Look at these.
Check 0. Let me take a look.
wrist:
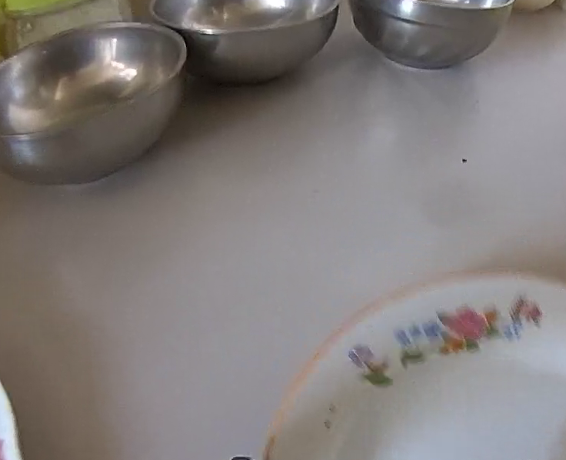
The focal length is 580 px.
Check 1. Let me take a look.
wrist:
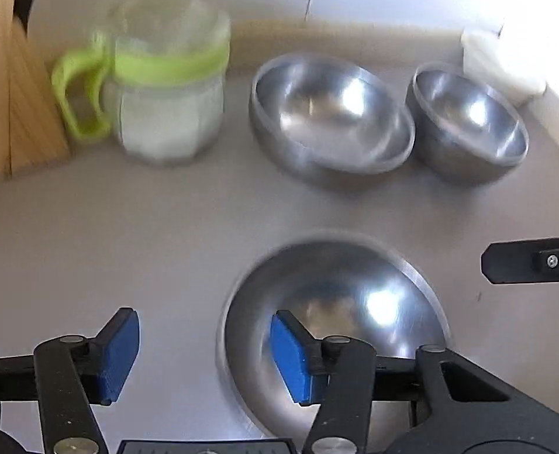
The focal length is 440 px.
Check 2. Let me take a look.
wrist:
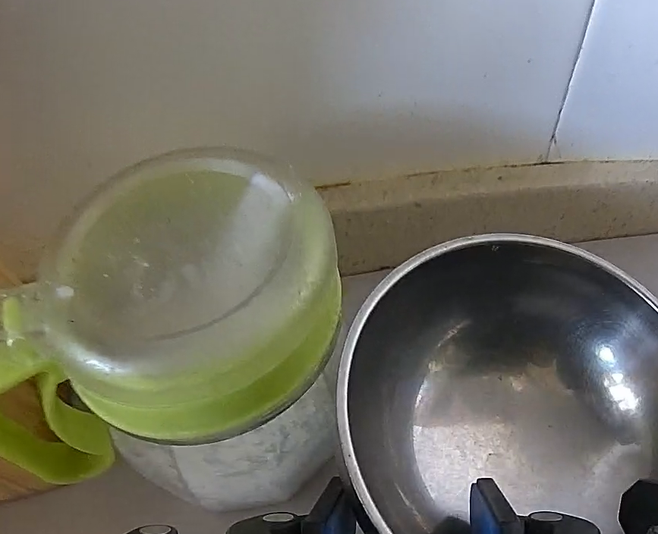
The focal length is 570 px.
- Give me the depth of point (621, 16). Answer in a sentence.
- It's 18.9 cm away.
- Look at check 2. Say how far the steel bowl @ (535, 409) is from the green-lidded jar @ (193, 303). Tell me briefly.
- 10.5 cm
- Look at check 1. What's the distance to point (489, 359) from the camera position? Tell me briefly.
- Maybe 26.2 cm.
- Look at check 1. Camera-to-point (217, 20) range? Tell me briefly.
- 25.0 cm from the camera.
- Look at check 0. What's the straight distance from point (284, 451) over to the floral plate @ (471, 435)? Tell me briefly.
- Around 5.7 cm.
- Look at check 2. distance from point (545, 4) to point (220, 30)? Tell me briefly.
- Close to 11.5 cm.
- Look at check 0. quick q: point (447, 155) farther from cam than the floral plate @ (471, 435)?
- yes
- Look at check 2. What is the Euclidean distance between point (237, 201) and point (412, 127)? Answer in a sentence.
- I'd say 10.3 cm.
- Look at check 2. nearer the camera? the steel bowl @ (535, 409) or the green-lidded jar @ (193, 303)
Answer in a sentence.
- The closer one is the green-lidded jar.
